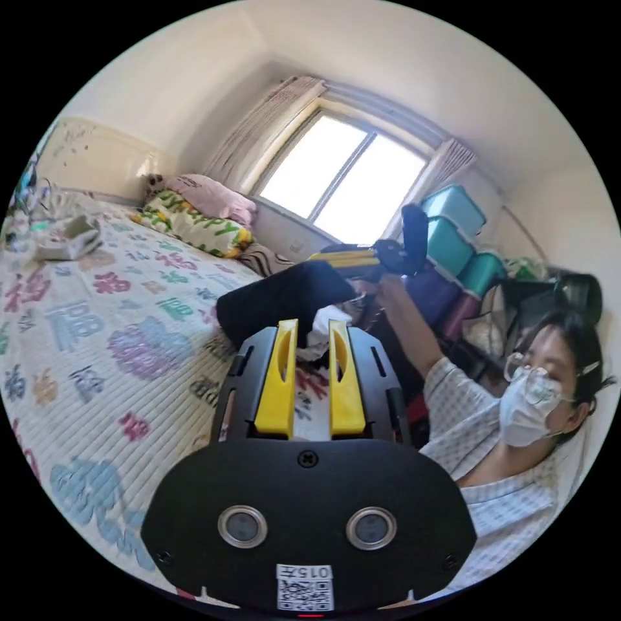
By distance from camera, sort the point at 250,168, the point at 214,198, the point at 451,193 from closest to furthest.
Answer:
the point at 451,193, the point at 214,198, the point at 250,168

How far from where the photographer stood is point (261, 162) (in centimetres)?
164.7

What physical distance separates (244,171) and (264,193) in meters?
0.400

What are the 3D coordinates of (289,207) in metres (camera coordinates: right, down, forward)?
(-0.270, -1.299, 1.928)

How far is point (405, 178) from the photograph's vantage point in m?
1.636

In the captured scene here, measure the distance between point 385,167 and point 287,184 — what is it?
1.213 m

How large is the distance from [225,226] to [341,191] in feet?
4.501

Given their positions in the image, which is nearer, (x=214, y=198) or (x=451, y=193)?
(x=451, y=193)

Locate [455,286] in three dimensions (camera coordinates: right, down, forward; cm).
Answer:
(102.1, -21.1, 104.6)

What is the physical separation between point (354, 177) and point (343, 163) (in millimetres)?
231

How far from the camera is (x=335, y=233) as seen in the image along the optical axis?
1911 millimetres

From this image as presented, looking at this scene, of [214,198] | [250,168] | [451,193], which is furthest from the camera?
[250,168]

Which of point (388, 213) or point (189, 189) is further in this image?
point (388, 213)

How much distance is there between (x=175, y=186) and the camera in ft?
3.757

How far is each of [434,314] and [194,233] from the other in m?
1.886

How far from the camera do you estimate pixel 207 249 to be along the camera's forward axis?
3.893ft

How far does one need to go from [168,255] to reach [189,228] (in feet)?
1.823

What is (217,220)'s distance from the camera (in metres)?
1.246

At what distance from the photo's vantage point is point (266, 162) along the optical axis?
1711 mm

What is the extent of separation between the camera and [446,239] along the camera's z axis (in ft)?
3.338

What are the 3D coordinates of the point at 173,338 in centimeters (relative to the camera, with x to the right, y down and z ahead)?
(-36.6, 5.8, 39.3)

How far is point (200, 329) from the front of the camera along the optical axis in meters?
0.497

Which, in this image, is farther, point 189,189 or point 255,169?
point 255,169
